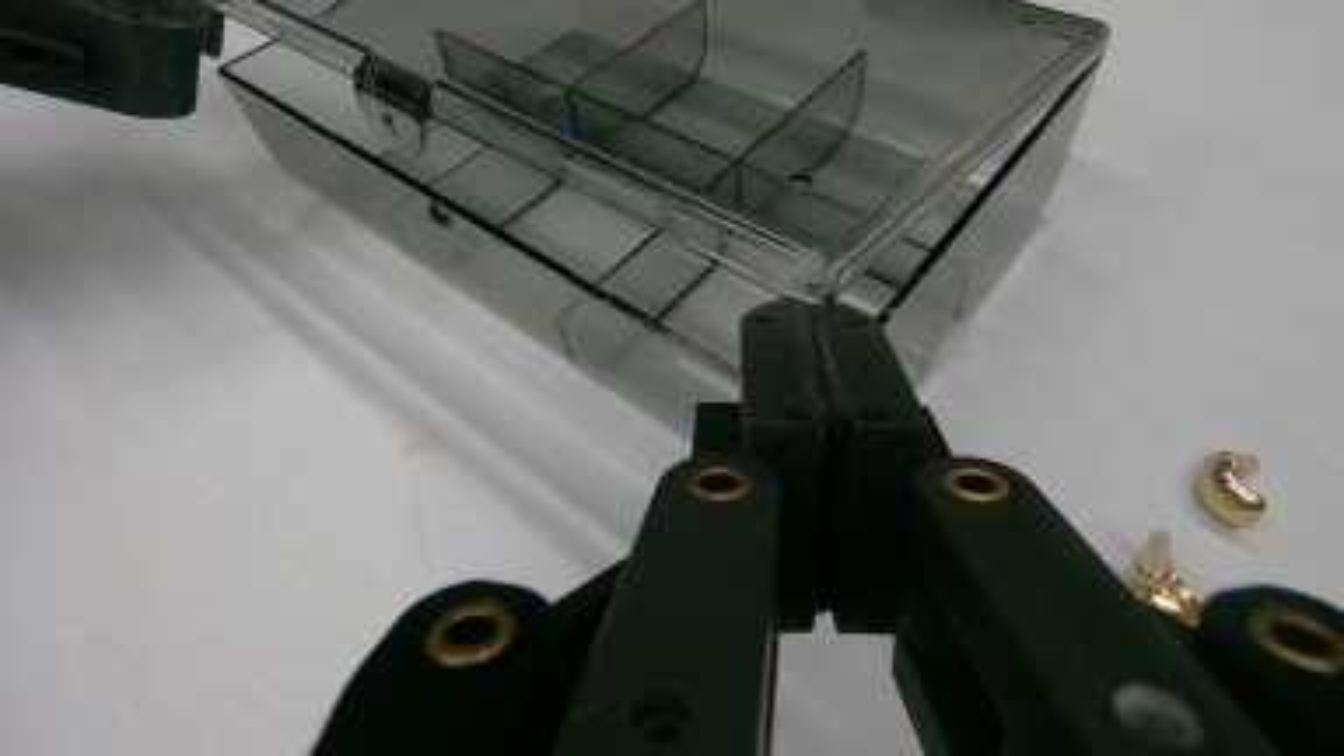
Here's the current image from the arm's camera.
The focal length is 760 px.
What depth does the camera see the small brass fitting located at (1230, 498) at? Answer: around 0.144 metres
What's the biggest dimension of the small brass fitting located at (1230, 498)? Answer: around 0.014 metres
